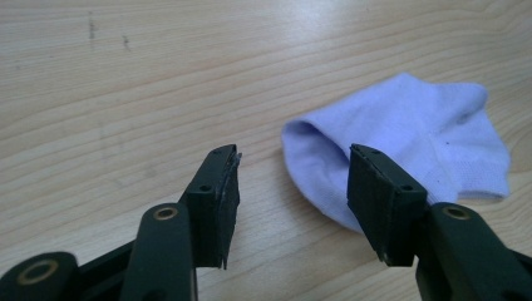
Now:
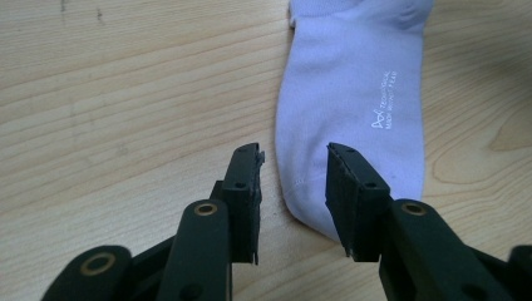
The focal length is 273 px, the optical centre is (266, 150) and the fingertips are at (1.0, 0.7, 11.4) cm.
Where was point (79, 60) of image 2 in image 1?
[108, 85]
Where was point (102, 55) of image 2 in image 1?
[129, 80]
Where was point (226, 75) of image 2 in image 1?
[247, 99]
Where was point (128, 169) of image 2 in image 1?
[157, 191]
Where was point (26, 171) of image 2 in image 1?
[60, 192]
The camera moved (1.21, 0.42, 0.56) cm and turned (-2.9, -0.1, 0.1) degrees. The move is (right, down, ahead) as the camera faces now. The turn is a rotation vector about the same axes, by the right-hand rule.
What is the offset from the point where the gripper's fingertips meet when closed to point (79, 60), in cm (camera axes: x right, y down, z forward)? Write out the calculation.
Match in image 1: (108, 85)
Lens distortion: small
Without the rotation = (108, 85) rotated by (2.9, 0.1, -0.1) degrees = (106, 71)
Parallax in x = 106 − 79 = 27 px
Pixels from centre = 106 − 266 = -160 px
Depth = (focal length × move right − pixels from centre × move ahead) ÷ parallax = (273 × 1.21 − (-160) × 0.56) ÷ 27 = (330.33 − (-89.6)) ÷ 27 = 419.93 ÷ 27 = 15.6 cm
Right of the camera = (x − centre x) × depth ÷ focal length = (79 − 266) × 15.6 ÷ 273 = -10.7 cm
Down from the camera = (y − centre y) × depth ÷ focal length = (60 − 150) × 15.6 ÷ 273 = -5.1 cm
From the fingertips = (right, down, depth) − fingertips = (-10.7, -5.1, 15.6) − (1.0, 0.7, 11.4) = (-11.7, -5.8, 4.2) cm
Between the fingers? no
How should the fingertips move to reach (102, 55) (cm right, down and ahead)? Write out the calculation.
Match in image 1: (129, 80)
Lens distortion: small
Without the rotation = (129, 80) rotated by (2.9, 0.1, -0.1) degrees = (127, 65)
Parallax in x = 127 − 102 = 25 px
Pixels from centre = 127 − 266 = -139 px
Depth = (focal length × move right − pixels from centre × move ahead) ÷ parallax = (273 × 1.21 − (-139) × 0.56) ÷ 25 = (330.33 − (-77.84)) ÷ 25 = 408.17 ÷ 25 = 16.3 cm
Right of the camera = (x − centre x) × depth ÷ focal length = (102 − 266) × 16.3 ÷ 273 = -9.8 cm
Down from the camera = (y − centre y) × depth ÷ focal length = (55 − 150) × 16.3 ÷ 273 = -5.7 cm
From the fingertips = (right, down, depth) − fingertips = (-9.8, -5.7, 16.3) − (1.0, 0.7, 11.4) = (-10.8, -6.4, 4.9) cm
Between the fingers? no
